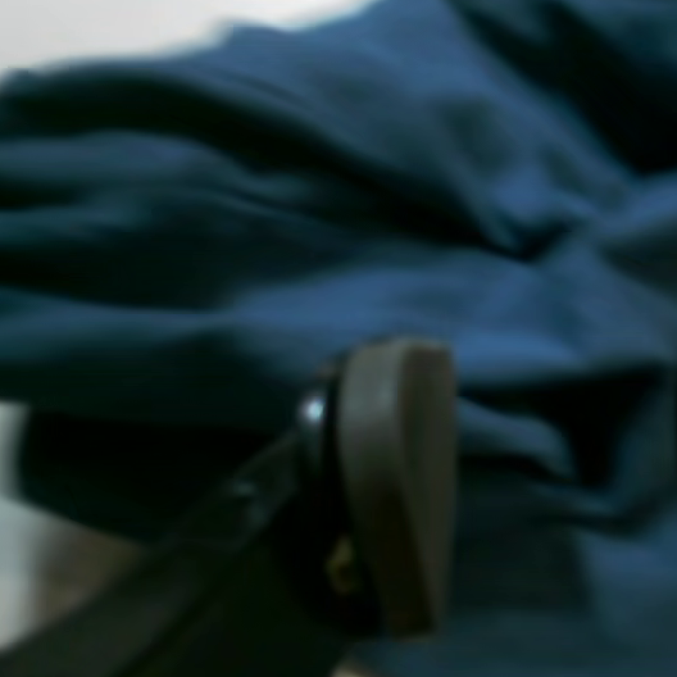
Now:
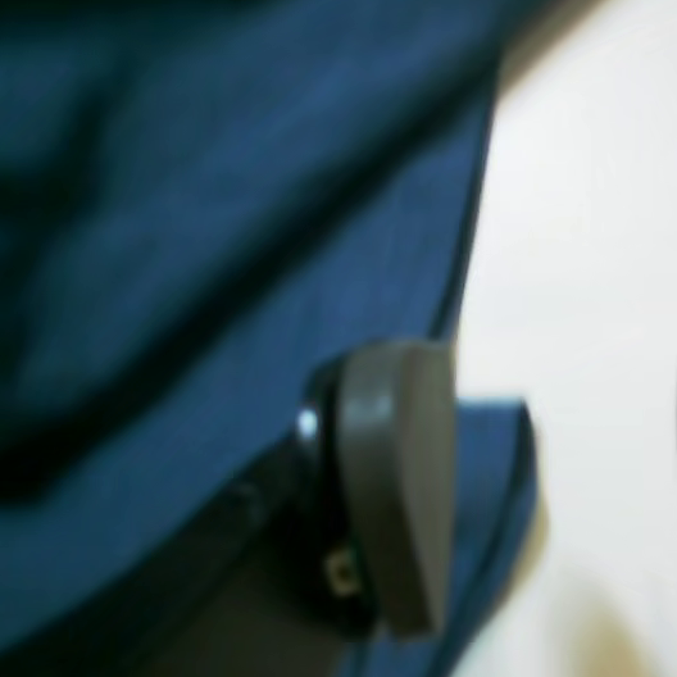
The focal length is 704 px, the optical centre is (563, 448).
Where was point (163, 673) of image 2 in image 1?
on the gripper
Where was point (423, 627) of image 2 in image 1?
on the gripper
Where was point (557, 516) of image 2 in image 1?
out of view
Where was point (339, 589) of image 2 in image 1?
on the gripper
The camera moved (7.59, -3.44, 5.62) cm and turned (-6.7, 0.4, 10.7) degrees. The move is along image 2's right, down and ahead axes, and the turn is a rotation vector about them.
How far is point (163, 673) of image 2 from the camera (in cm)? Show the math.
Match in image 1: it moves with the camera, so can't triangulate
Depth: about 6.0 cm
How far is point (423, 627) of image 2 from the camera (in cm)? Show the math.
Match in image 1: it moves with the camera, so can't triangulate
Depth: about 9.5 cm
